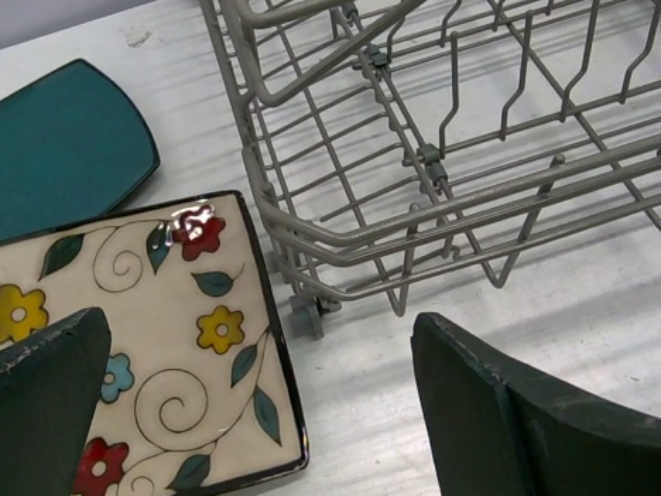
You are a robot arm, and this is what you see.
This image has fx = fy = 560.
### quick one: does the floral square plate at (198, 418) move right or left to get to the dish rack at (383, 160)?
right

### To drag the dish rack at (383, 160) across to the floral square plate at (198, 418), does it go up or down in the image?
down

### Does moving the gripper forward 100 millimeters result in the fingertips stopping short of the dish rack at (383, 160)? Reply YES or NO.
YES

